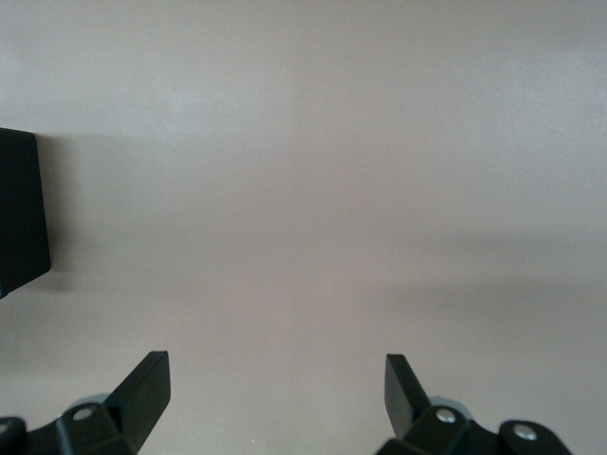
<question>how far the box at pixel (x=20, y=213) from the point at (x=45, y=224)
Measure in cm. Roughly is fine. Tell me briefly.</question>
<answer>Around 5 centimeters.</answer>
<question>Roughly how far is the point at (x=481, y=192) from the point at (x=128, y=221) in the actual scene in cm? Roughly is fine. Answer in a sentence.</question>
<answer>They're about 53 centimeters apart.</answer>
<question>In the actual world, the point at (x=359, y=84) is how far from the point at (x=421, y=18) in cm? Roughly is fine. Answer in a sentence.</question>
<answer>That's roughly 11 centimeters.</answer>
<question>Range to the box at pixel (x=20, y=213) in cm? Roughly is fine. Tell me briefly.</question>
<answer>About 53 centimeters from the camera.</answer>
<question>Next: depth of the point at (x=300, y=385) minus depth of the point at (x=509, y=165). Measure in cm. Roughly is fine. Answer in a sentence.</question>
<answer>I'd say 10 centimeters.</answer>
<question>Of the two, the point at (x=45, y=224) and the point at (x=359, y=84), which is closest to the camera? Answer in a sentence.</question>
<answer>It's the point at (x=359, y=84).</answer>
